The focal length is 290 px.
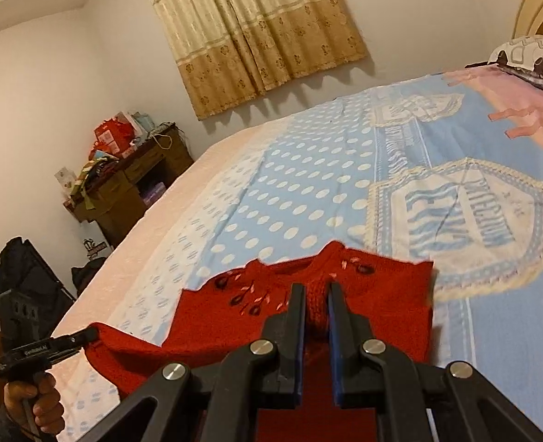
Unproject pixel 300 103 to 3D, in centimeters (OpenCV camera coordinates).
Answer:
(21.5, -95.6, 217.6)

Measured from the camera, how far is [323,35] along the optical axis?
1.73 metres

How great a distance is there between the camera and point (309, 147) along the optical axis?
86.6cm

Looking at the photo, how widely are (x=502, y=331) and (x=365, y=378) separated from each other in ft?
0.83

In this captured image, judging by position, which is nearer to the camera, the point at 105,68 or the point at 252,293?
the point at 252,293

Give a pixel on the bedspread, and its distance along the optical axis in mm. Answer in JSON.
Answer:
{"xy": [310, 186], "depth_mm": 659}

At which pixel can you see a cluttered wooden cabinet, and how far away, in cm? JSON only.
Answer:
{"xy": [125, 186], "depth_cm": 200.2}

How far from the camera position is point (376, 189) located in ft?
1.71

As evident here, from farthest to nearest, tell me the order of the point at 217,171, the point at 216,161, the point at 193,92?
the point at 193,92 → the point at 216,161 → the point at 217,171

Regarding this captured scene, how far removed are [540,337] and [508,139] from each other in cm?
47.2

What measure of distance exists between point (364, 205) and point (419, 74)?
185.9 cm

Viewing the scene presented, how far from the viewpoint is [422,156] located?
53.7 cm

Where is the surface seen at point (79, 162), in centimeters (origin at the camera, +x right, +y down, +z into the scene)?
(-178.7, -51.4, 213.9)

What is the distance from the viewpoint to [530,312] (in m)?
0.19

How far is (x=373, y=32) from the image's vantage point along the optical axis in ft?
5.39

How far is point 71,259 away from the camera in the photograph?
6.440ft

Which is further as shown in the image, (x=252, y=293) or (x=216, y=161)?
(x=216, y=161)

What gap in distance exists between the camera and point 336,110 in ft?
3.70

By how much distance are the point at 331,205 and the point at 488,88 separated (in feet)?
2.41
